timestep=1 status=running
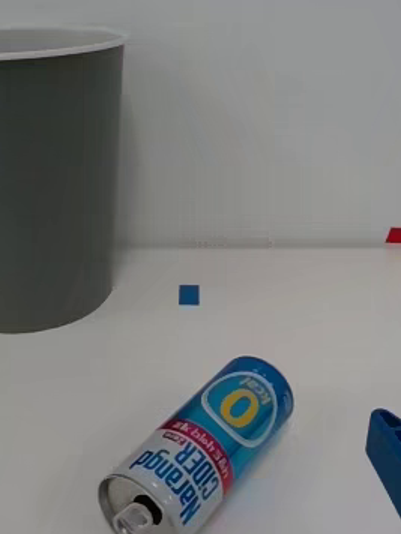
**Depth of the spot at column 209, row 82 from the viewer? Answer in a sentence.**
The camera sees the spot at column 209, row 82 at a depth of 58.2 cm.

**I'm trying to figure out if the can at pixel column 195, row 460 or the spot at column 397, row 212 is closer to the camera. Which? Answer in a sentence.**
Between the can at pixel column 195, row 460 and the spot at column 397, row 212, the one closer to the camera is the can at pixel column 195, row 460.

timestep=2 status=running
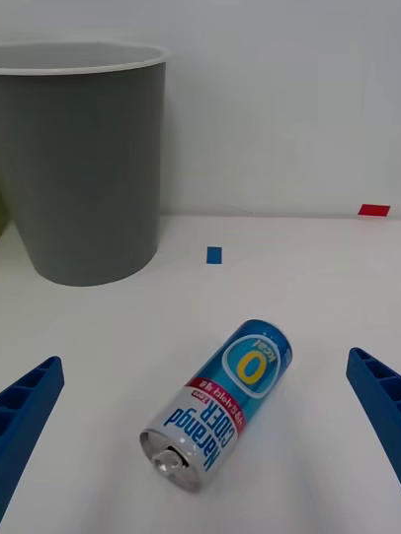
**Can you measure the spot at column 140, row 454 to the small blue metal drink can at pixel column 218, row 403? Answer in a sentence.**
The distance of the spot at column 140, row 454 from the small blue metal drink can at pixel column 218, row 403 is about 7.5 cm.

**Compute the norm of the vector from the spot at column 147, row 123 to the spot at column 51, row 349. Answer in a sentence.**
As the crow flies, the spot at column 147, row 123 to the spot at column 51, row 349 is 23.3 cm.

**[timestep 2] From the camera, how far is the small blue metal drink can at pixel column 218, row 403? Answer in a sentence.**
The camera sees the small blue metal drink can at pixel column 218, row 403 at a depth of 26.4 cm.

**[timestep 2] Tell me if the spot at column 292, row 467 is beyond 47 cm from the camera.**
No

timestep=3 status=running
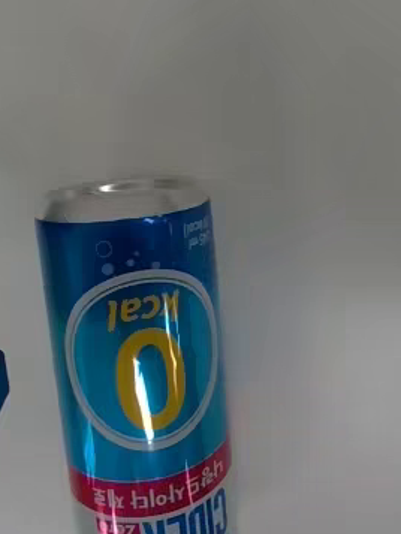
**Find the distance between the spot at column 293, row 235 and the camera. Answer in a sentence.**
The camera's distance to the spot at column 293, row 235 comes out to 19.7 cm.

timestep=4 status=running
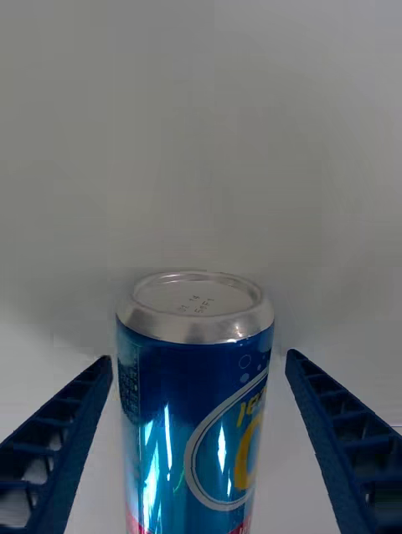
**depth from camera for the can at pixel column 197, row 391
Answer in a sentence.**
The can at pixel column 197, row 391 sits 10.9 cm from the camera.

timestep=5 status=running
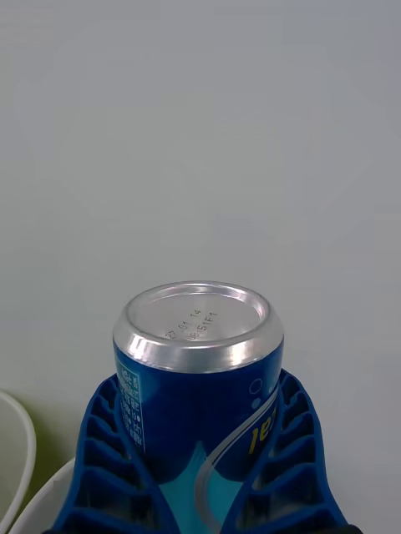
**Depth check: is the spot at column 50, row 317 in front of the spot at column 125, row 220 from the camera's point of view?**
No

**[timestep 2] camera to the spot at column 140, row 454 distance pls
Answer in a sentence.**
The distance from the camera to the spot at column 140, row 454 is 28.6 cm.

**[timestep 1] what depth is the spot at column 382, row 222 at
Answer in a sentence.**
The z-distance from the camera to the spot at column 382, row 222 is 66.0 cm.

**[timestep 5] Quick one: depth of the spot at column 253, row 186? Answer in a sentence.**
The depth at the spot at column 253, row 186 is 20.0 cm.

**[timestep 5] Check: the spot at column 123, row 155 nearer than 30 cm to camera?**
Yes

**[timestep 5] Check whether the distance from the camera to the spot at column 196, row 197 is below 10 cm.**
No

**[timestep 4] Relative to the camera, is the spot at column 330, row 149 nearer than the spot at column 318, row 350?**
Yes

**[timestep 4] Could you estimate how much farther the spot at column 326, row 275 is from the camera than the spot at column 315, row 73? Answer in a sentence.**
The front-to-back separation from the spot at column 315, row 73 back to the spot at column 326, row 275 is 2.1 cm.

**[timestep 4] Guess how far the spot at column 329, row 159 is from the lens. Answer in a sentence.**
The spot at column 329, row 159 lies at roughly 12.2 cm from the camera.

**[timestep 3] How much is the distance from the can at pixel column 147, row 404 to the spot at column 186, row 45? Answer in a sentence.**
The distance of the can at pixel column 147, row 404 from the spot at column 186, row 45 is about 11.3 cm.

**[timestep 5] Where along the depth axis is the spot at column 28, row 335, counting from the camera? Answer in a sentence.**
In camera coordinates, the spot at column 28, row 335 has a depth of 27.7 cm.

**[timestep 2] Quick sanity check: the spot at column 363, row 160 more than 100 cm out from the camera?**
No

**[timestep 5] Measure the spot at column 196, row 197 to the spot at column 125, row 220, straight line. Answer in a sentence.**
The segment joining the spot at column 196, row 197 and the spot at column 125, row 220 has a length of 5.1 cm.

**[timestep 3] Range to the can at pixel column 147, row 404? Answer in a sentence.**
The can at pixel column 147, row 404 has a depth from the camera of 17.0 cm.

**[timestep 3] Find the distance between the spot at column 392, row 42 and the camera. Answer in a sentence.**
The spot at column 392, row 42 has a depth from the camera of 17.4 cm.

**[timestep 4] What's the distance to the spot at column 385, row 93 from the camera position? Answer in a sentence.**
Looking through the camera, the spot at column 385, row 93 is about 11.5 cm away.

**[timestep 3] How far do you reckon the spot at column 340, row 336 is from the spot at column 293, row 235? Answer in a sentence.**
Measured in 3D, the distance from the spot at column 340, row 336 to the spot at column 293, row 235 is 3.9 cm.

